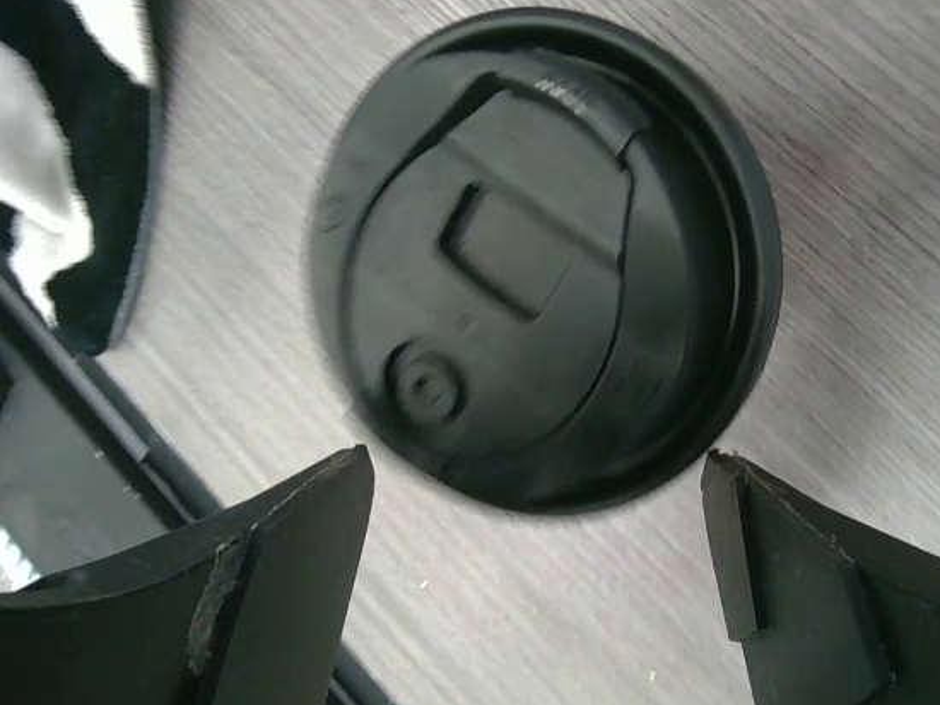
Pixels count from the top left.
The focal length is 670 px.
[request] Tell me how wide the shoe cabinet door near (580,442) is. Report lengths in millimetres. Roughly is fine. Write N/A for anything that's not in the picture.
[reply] N/A
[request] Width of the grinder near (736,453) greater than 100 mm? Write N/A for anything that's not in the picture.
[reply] N/A
